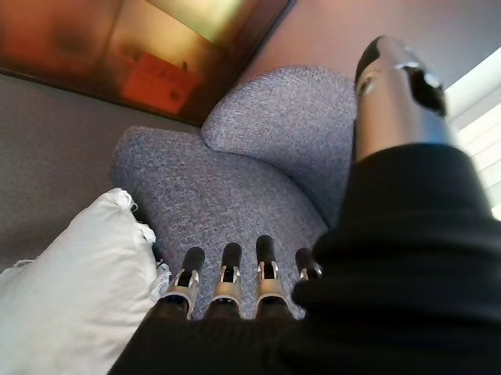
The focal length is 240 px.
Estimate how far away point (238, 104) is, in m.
0.538
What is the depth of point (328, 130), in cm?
70.2
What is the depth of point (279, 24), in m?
1.018
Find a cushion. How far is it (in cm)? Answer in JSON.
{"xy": [73, 305], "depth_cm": 31.1}
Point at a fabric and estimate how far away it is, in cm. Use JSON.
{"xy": [287, 119], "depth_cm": 63.2}
